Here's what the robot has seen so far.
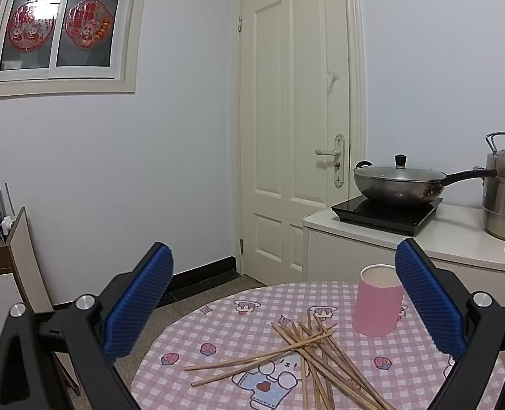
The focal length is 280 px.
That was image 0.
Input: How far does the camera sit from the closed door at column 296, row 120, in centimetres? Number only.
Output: 142.7
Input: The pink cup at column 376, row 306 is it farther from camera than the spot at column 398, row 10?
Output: No
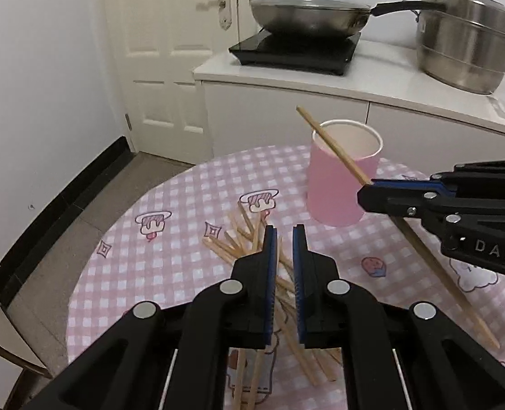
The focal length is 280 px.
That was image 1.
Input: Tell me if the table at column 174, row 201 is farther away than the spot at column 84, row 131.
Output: No
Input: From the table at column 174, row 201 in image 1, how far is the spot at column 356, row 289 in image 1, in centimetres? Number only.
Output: 35.0
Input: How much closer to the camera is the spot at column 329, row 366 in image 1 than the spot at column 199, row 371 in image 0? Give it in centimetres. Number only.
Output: 14.5
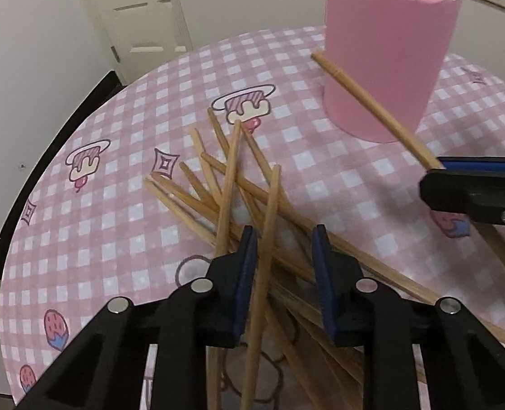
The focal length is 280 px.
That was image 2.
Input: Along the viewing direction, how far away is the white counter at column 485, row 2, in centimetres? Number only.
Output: 20.3
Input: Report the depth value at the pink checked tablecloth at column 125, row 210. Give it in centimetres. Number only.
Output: 18.5
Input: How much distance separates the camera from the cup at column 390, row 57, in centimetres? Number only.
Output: 11.7
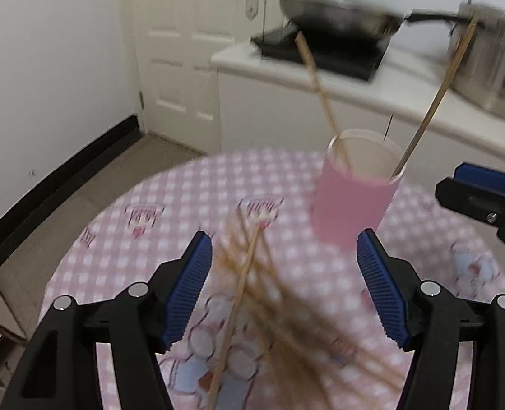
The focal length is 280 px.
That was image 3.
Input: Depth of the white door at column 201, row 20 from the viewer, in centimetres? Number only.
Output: 100.5
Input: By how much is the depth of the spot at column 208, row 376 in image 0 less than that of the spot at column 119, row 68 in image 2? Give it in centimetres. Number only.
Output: 101.7
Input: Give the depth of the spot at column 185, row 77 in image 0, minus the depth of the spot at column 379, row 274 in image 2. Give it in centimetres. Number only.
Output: 146.2
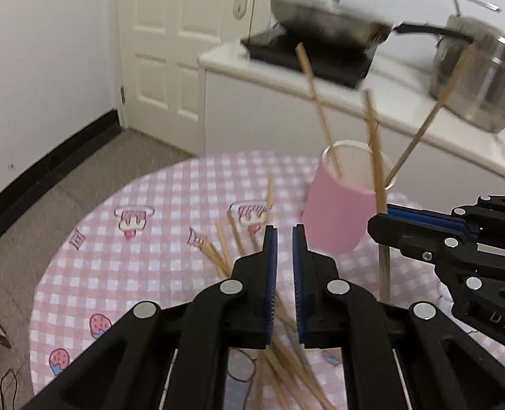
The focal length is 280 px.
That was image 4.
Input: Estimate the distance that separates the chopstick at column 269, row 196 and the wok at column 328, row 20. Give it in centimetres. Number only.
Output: 39.1
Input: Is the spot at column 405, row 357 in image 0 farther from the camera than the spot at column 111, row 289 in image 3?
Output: Yes
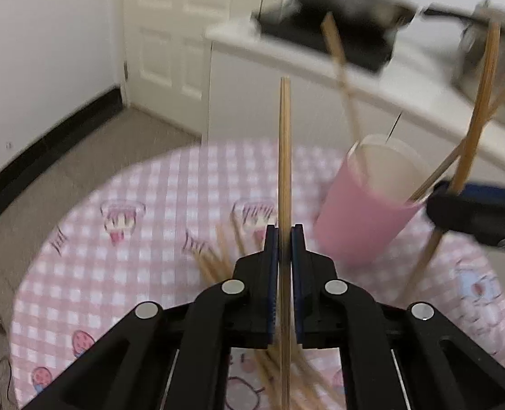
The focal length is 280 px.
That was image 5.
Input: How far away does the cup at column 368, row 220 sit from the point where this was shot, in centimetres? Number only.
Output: 21.5
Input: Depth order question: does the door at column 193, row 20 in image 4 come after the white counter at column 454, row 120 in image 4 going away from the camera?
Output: Yes
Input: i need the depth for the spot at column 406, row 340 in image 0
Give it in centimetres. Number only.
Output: 38.4
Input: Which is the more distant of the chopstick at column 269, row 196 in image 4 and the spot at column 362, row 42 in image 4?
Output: spot at column 362, row 42 in image 4
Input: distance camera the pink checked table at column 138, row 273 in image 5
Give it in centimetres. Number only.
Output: 24.9
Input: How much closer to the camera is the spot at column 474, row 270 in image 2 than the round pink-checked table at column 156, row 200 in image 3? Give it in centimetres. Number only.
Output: 23.5
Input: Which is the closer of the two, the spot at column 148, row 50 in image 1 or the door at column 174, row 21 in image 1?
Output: door at column 174, row 21 in image 1
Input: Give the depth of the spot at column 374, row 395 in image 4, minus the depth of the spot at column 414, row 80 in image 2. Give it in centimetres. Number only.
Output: -8.3
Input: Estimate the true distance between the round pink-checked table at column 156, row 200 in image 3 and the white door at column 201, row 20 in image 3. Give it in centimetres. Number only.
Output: 101.7
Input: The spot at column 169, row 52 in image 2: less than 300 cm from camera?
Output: Yes
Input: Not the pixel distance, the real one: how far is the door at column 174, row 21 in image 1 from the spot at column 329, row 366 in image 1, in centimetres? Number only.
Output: 129.8
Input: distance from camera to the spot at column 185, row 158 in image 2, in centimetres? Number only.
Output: 19.8
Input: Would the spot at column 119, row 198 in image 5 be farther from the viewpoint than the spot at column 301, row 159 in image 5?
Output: No
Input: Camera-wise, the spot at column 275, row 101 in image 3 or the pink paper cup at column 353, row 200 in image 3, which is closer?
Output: pink paper cup at column 353, row 200 in image 3
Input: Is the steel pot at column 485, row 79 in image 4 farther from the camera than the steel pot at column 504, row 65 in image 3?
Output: Yes
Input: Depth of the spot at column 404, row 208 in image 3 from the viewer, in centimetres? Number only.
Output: 34.6
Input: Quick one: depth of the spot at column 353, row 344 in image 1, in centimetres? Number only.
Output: 5.9
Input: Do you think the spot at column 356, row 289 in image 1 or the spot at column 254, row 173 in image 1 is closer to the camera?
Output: spot at column 356, row 289 in image 1
